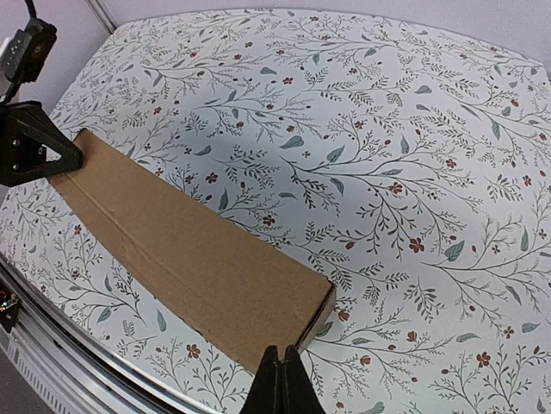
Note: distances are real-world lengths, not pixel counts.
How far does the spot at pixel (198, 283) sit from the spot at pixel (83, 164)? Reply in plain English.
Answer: The distance is about 0.157 m.
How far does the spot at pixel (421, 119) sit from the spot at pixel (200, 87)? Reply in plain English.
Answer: The distance is about 0.368 m.
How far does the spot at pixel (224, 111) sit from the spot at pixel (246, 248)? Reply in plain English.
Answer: The distance is about 0.341 m.
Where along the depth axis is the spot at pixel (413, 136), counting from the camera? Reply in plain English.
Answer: Its depth is about 0.367 m.
